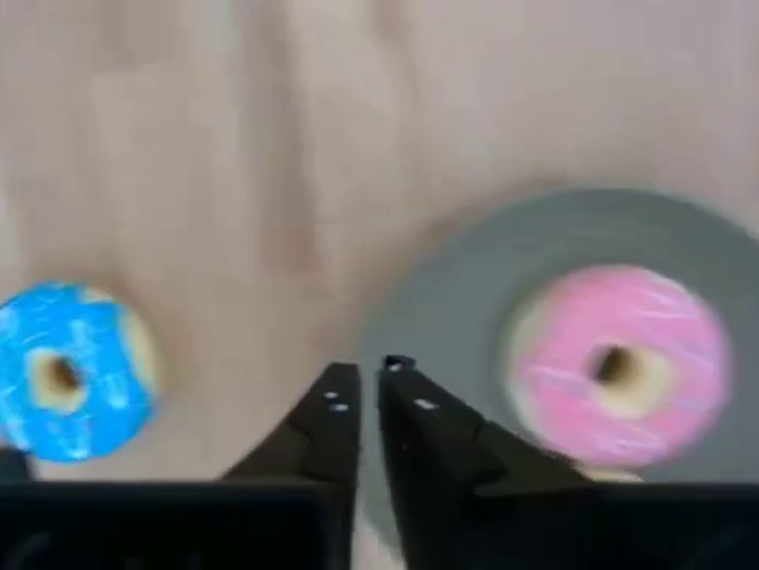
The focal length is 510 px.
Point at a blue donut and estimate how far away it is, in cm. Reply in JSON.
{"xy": [56, 325], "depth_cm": 21.5}
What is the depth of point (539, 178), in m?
0.22
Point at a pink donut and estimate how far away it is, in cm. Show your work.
Pixel: (619, 307)
Endpoints: (583, 461), (665, 279)
Size in pixels = √((665 − 583)² + (461 − 279)²) = 200 px
Physical size ≈ 7.8 cm
Depth = focal length × physical size ÷ size in pixels = 510 × 7.8 ÷ 200 = 19.9 cm
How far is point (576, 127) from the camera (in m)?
0.21
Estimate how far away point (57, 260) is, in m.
0.24
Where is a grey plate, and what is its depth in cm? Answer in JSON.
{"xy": [562, 231], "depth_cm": 22.0}
